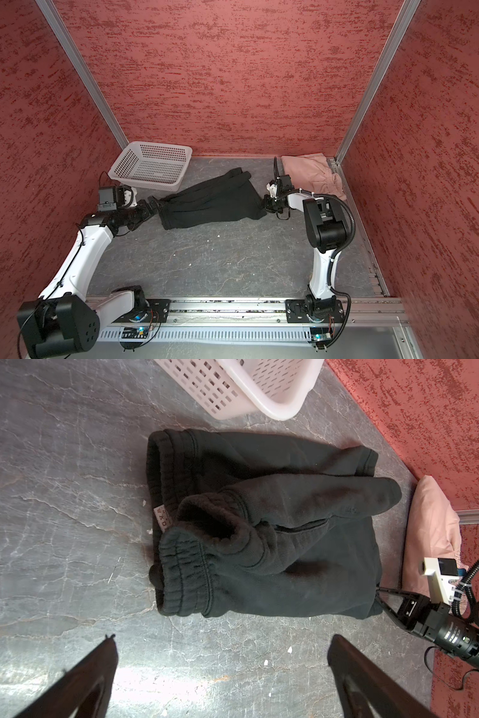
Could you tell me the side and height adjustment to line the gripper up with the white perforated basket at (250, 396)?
2.4 cm right; 9.8 cm up

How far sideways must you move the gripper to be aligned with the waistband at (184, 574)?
3.2 cm left

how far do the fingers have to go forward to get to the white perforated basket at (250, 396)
13.8 cm

